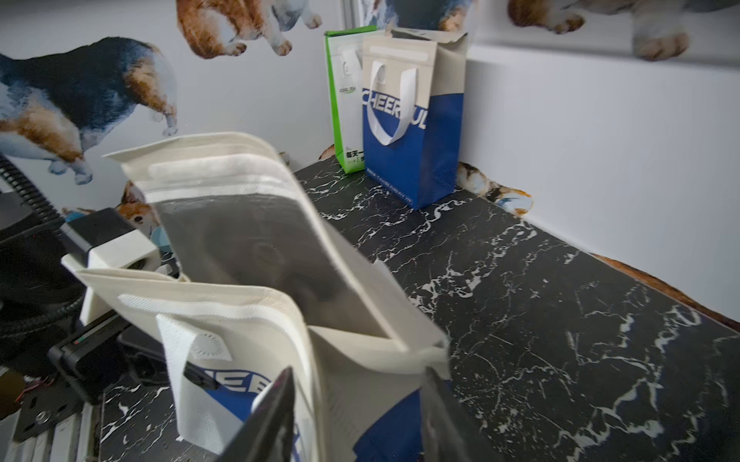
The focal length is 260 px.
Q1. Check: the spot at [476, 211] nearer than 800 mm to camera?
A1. Yes.

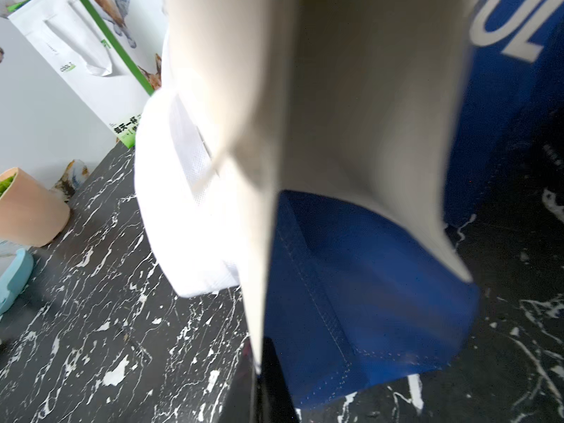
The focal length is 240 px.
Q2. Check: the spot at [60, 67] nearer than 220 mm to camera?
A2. No.

